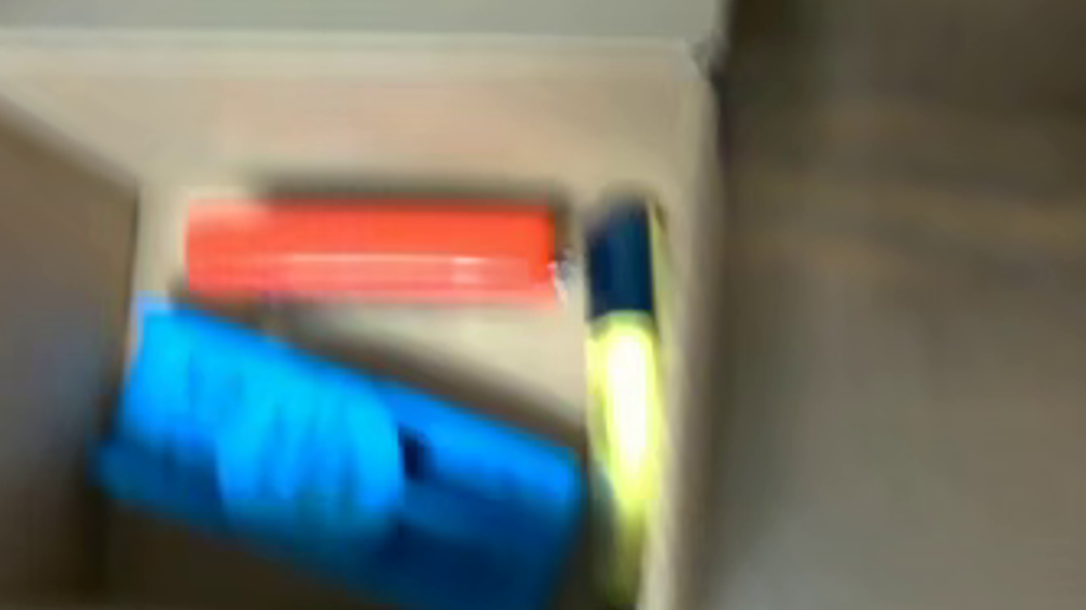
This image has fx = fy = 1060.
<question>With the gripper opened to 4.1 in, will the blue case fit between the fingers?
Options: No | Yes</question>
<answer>Yes</answer>
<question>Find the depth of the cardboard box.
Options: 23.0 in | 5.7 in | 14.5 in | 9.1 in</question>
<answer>9.1 in</answer>
